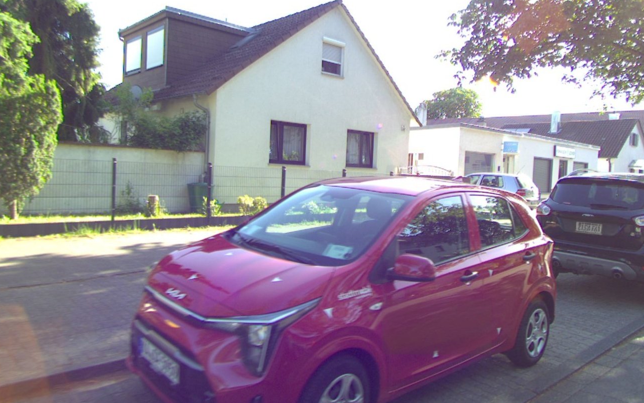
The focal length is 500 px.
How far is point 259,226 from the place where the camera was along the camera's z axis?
12.5 ft

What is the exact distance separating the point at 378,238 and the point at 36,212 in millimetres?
8467

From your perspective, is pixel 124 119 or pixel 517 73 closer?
pixel 124 119

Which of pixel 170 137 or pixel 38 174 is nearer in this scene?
pixel 38 174

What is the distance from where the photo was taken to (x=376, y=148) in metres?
17.9

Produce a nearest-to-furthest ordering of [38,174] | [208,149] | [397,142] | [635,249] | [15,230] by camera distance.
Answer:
[635,249] < [15,230] < [38,174] < [208,149] < [397,142]

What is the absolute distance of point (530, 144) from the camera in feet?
87.2

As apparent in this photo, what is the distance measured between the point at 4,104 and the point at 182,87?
5.87 metres

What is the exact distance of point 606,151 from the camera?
122 ft

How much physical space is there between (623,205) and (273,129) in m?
10.1

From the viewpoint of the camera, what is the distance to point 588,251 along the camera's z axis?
690 cm

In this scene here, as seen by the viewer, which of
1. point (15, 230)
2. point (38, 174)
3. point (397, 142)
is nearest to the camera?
point (15, 230)

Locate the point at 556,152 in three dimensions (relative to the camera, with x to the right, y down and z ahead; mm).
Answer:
(13044, -2653, 28941)

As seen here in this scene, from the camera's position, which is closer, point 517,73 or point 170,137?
point 170,137

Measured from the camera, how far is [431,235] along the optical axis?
415 centimetres

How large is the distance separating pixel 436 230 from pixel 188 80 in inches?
461

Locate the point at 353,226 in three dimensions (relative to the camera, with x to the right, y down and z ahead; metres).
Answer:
(0.28, 0.22, 4.64)

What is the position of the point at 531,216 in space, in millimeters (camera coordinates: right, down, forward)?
(1771, 121, 4399)

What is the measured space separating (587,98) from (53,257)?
815 inches

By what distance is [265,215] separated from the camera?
154 inches

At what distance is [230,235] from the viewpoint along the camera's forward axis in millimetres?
3745

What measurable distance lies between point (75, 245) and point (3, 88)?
3.41m

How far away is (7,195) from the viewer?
827 cm
